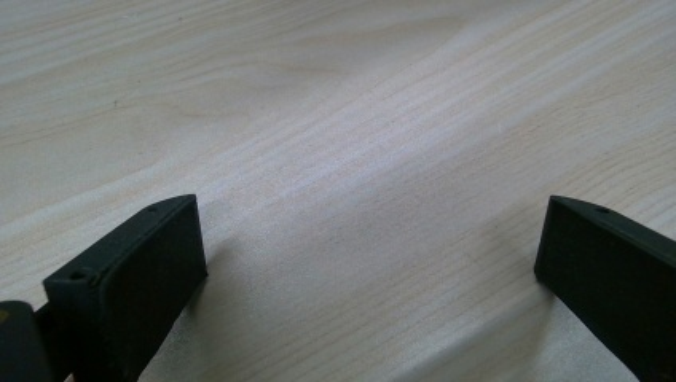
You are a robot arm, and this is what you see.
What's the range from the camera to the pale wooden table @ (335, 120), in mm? Roughly 126 mm from the viewpoint.
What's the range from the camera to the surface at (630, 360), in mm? Roughly 67 mm from the viewpoint.
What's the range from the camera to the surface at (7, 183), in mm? Roughly 115 mm from the viewpoint.
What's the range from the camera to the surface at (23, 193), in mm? Roughly 114 mm from the viewpoint.
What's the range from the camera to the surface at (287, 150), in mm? Roughly 121 mm from the viewpoint.
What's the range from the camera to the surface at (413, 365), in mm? Roughly 95 mm from the viewpoint.
